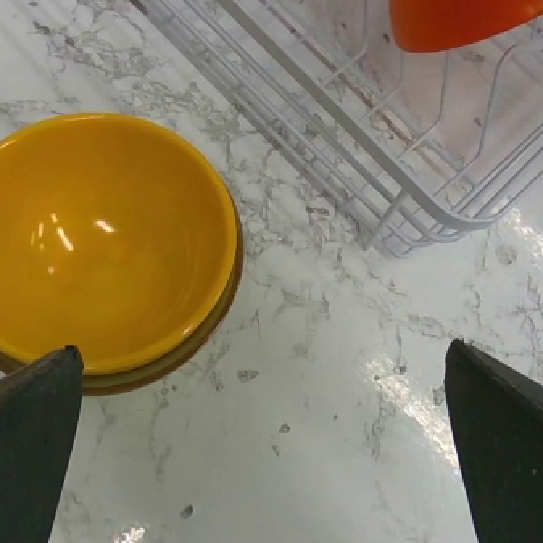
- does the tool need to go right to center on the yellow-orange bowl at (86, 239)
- No
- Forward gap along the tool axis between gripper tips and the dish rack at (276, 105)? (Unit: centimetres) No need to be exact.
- 24 centimetres
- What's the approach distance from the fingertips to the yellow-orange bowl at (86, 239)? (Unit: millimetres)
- 109 millimetres
